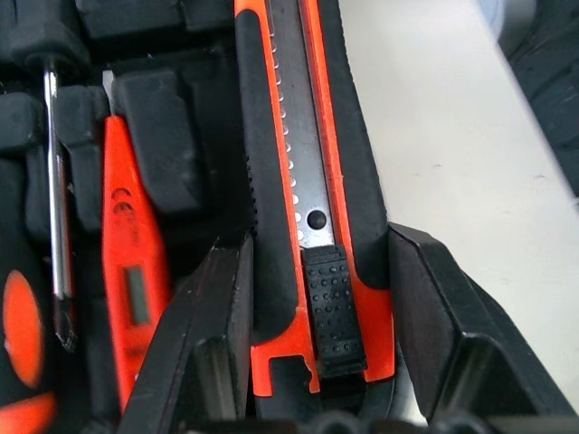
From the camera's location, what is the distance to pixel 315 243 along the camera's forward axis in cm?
10.2

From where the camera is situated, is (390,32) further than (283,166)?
Yes

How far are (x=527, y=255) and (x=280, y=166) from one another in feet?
0.32

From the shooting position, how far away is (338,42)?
0.372 ft

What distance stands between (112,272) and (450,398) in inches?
3.39

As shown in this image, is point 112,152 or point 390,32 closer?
point 112,152

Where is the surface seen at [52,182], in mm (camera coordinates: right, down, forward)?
(-71, -11, 106)

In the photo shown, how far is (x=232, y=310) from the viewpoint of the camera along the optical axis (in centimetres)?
6.6

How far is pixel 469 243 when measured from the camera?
0.13 metres

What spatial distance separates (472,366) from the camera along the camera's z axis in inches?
2.48

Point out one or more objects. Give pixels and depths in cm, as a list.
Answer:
- screwdriver (55, 208): 10.5 cm
- knife (312, 189): 10.6 cm
- thin orange pen (127, 270): 9.7 cm

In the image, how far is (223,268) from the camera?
79mm

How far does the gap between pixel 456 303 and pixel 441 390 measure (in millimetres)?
17

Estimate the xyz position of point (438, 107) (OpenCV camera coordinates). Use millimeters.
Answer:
(60, -45, 143)

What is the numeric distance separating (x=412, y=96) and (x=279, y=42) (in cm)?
6.1

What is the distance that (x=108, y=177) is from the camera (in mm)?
104

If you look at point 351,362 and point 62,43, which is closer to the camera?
point 351,362

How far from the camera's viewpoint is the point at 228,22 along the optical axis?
12.7 cm
